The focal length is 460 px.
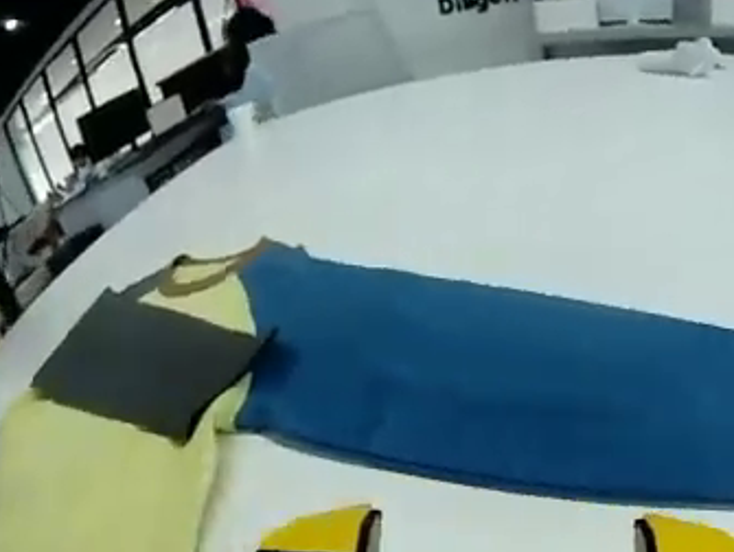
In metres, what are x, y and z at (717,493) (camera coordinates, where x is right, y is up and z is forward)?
(0.116, -0.076, 0.113)

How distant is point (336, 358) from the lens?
0.839 ft

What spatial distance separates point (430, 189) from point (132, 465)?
0.330 meters

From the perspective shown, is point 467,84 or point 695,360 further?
point 467,84

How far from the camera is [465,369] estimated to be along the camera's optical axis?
0.215 metres

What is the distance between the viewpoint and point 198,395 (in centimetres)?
26.4

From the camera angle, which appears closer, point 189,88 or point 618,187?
point 618,187

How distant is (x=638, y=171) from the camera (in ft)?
1.064

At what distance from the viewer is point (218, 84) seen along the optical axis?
2846mm

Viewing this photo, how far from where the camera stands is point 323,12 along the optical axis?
2399mm

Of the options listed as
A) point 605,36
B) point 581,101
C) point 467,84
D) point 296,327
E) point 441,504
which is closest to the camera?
point 441,504

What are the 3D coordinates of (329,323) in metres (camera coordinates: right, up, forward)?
(-0.023, -0.029, 0.287)

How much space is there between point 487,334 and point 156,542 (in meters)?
0.204

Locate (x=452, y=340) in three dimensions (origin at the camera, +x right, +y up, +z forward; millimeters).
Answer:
(44, -33, 235)

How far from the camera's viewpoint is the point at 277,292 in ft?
1.112

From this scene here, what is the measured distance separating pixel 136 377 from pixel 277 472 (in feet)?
0.572

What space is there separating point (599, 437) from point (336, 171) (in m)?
0.468

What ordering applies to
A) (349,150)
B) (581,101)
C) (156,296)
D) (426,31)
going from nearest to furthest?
(156,296), (581,101), (349,150), (426,31)

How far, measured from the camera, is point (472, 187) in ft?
1.281

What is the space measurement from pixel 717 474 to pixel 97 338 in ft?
1.583

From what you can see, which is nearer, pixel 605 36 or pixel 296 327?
pixel 296 327

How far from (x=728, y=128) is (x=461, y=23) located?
2.362 meters

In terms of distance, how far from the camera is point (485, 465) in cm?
16.7
